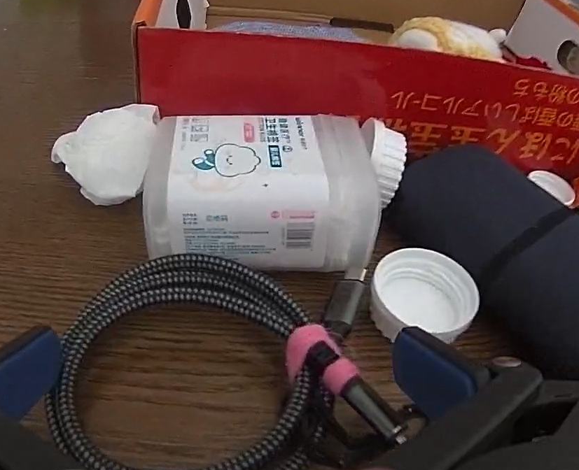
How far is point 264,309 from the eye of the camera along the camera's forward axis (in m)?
0.174

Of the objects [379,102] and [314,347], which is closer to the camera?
[314,347]

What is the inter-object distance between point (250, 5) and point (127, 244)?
29.3 centimetres

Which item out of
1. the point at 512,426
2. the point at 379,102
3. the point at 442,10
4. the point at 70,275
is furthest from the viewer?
the point at 442,10

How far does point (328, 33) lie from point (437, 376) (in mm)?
325

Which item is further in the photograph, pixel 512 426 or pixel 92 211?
pixel 92 211

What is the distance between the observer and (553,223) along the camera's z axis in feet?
0.667

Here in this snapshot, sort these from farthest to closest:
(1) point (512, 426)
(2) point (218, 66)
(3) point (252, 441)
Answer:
(2) point (218, 66) > (3) point (252, 441) > (1) point (512, 426)

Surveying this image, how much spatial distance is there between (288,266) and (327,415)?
0.208 feet

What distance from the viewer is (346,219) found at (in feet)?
0.608

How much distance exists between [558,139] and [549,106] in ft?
0.083

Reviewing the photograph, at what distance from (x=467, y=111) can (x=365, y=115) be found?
0.176 feet

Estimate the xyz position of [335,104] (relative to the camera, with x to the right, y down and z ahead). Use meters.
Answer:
(0.022, -0.060, 0.237)

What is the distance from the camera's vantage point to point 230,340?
0.182 meters

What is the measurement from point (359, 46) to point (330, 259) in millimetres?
95

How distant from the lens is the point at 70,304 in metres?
0.184

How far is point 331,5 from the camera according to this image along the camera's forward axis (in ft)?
1.400

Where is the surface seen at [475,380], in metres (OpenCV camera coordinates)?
(0.039, 0.031, 0.102)

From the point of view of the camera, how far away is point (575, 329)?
167mm

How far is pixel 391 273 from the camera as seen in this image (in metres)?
0.196

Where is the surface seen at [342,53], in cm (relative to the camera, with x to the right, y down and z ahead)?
(2.4, -7.9, 21.9)

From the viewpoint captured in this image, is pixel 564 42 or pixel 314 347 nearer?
pixel 314 347

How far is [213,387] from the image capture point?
0.550 ft
